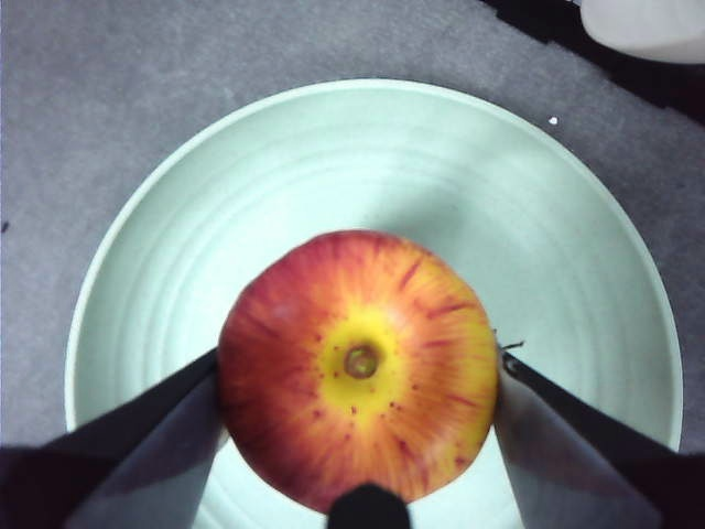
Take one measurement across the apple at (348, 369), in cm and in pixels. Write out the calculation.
Real size ≈ 6.3 cm
Endpoints: (219, 386), (495, 350)
Apparent size = √((495 − 219)² + (386 − 350)²) = 278 px
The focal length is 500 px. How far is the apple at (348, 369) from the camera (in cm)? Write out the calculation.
Depth = focal length × real size ÷ apparent size = 500 × 6.3 ÷ 278 = 11.3 cm
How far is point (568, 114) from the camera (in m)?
0.197
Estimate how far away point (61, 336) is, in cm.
19.6
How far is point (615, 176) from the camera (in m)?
0.193
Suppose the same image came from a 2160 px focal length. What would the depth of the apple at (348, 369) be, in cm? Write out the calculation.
Depth = focal length × real size ÷ apparent size = 2160 × 6.3 ÷ 278 = 48.9 cm
